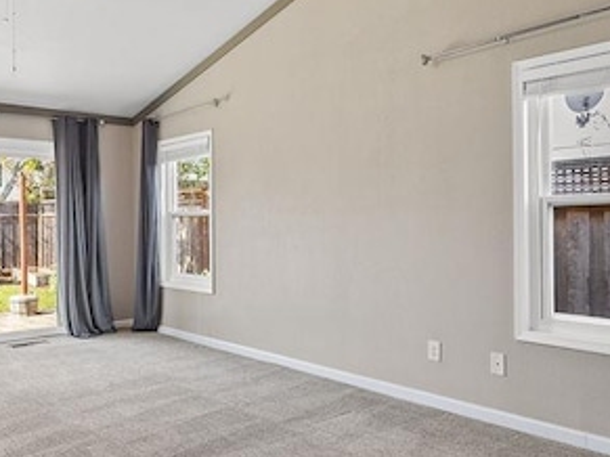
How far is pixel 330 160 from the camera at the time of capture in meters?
4.45

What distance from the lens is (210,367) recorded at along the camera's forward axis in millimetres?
4761

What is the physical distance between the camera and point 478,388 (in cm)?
365

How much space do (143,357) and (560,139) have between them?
363 centimetres

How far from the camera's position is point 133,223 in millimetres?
6635

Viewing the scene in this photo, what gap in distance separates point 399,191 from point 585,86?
123cm

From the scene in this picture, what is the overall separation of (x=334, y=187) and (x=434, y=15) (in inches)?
52.5

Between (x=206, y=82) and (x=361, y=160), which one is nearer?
(x=361, y=160)

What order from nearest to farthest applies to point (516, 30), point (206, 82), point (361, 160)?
point (516, 30) < point (361, 160) < point (206, 82)

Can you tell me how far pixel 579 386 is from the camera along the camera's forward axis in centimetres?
326

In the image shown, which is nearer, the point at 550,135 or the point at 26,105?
the point at 550,135

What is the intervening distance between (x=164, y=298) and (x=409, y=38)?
3737 mm

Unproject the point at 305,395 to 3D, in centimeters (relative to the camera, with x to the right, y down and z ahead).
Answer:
(-2, 113, 407)

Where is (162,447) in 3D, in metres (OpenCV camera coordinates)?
(-0.76, 1.15, 3.08)

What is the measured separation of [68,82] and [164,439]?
3669 mm

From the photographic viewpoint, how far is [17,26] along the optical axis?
4355 millimetres

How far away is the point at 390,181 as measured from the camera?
4.05 meters

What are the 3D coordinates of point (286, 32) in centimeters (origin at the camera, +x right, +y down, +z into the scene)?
(-17, -157, 476)

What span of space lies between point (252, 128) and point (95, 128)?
81.6 inches

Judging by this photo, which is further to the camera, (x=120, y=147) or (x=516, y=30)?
(x=120, y=147)

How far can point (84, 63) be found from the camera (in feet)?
16.8

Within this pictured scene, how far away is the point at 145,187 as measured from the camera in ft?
20.4

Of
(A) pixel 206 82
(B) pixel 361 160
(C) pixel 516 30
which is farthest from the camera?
(A) pixel 206 82
